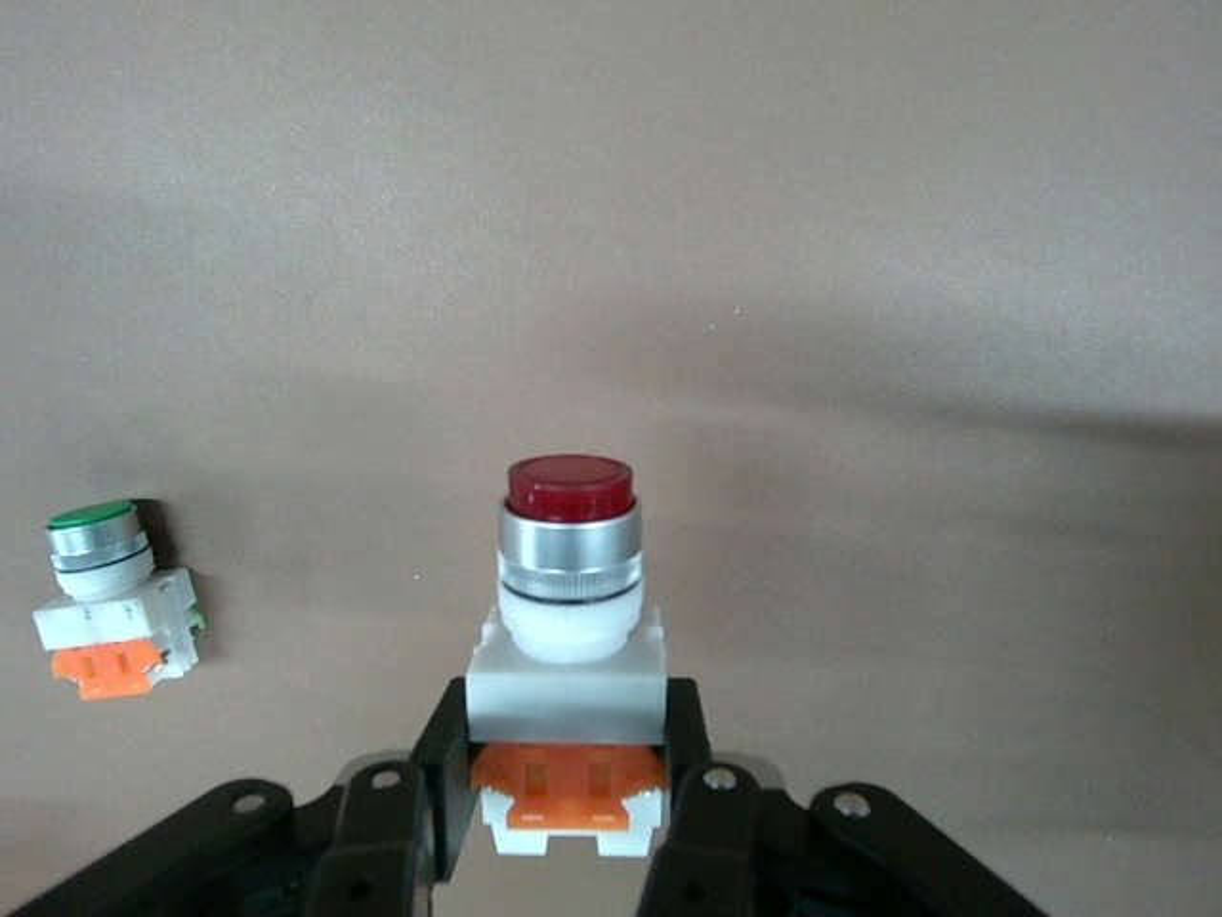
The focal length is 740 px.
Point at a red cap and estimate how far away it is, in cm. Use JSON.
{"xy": [554, 488], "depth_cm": 13.1}
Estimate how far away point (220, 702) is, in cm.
28.1
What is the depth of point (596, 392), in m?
0.254
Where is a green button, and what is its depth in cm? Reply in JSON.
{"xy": [96, 514], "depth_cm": 24.6}
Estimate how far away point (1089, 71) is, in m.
0.232
